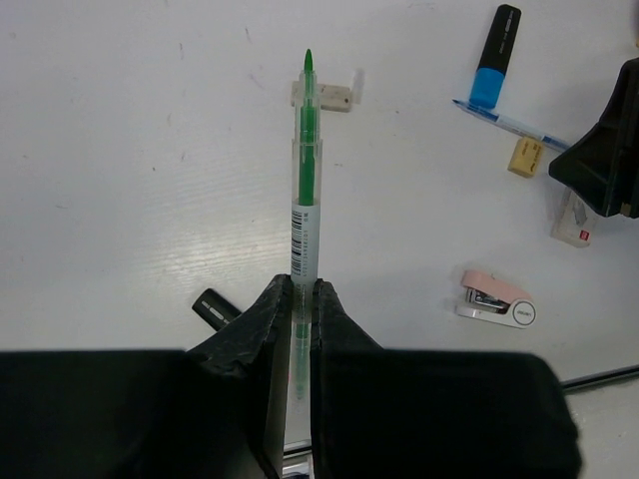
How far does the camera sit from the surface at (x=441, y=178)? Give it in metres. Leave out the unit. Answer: 0.370
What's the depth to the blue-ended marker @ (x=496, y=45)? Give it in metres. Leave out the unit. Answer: 0.369
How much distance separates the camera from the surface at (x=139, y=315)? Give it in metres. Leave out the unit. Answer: 0.344
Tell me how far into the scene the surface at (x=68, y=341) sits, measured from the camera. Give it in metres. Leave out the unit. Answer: 0.339
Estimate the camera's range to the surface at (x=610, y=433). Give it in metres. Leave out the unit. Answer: 0.358
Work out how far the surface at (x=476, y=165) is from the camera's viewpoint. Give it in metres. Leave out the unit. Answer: 0.373
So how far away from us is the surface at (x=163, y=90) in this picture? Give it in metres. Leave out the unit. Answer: 0.361
